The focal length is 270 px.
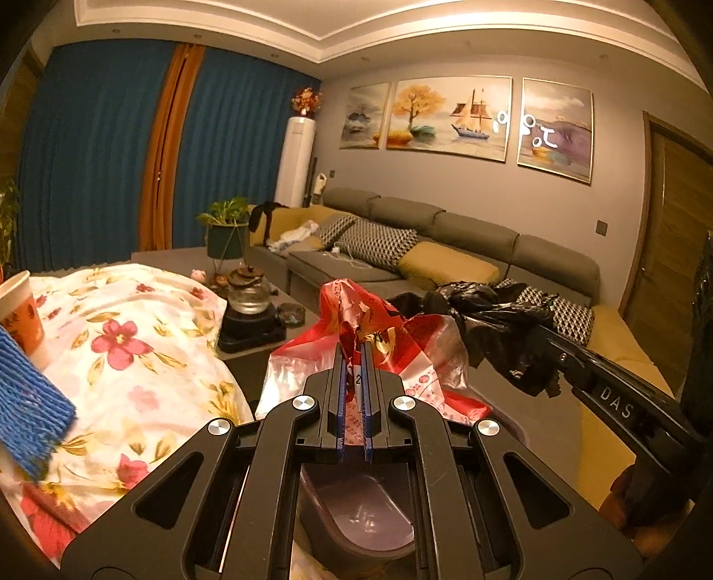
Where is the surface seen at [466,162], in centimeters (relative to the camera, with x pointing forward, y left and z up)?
(187.0, -89.4, 96.7)

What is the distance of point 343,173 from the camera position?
2.822 metres

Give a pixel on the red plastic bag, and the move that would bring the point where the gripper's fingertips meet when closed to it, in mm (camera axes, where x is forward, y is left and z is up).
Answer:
(391,338), offset (7, -20, 7)

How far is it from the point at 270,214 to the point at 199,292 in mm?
2175

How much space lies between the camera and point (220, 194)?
102.91 inches

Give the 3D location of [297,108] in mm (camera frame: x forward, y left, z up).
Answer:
(2700, 671, 2095)

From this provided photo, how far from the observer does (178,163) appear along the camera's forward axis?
84.64 inches

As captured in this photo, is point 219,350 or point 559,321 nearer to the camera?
point 219,350

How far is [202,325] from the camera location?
0.368 metres

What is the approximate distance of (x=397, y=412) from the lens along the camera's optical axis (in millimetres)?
75

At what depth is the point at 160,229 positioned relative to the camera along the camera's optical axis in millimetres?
2242

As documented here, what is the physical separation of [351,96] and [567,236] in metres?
2.653

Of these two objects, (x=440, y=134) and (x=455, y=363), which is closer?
(x=455, y=363)

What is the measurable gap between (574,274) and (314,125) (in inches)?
117.68

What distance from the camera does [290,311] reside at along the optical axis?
0.939m

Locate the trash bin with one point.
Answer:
(356, 514)

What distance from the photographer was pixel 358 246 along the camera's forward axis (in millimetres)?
2005

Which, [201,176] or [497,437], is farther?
[201,176]

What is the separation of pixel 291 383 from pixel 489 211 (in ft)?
6.803
